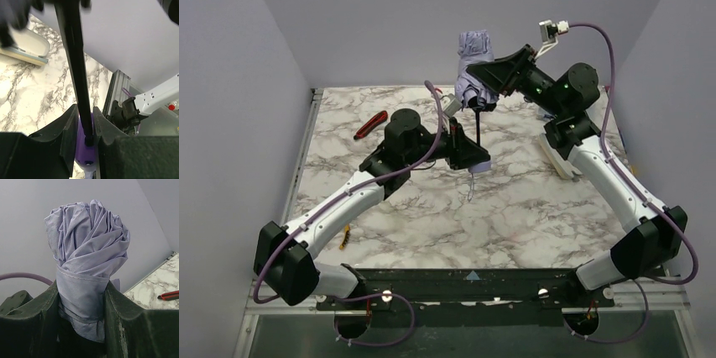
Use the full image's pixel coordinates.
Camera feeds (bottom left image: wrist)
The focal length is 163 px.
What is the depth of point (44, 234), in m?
0.689
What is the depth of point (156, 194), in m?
0.696
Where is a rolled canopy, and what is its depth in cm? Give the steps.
Pixel: (86, 262)
Opposite edges: (83, 202), (104, 335)
Span in the image = sqrt((104 - 83)^2 + (335 - 202)^2) = 135 px
True span: about 9.2 cm
Depth = focal length * true span / span in the image = 163 * 9.2 / 135 = 11.1 cm
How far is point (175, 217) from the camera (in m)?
0.690
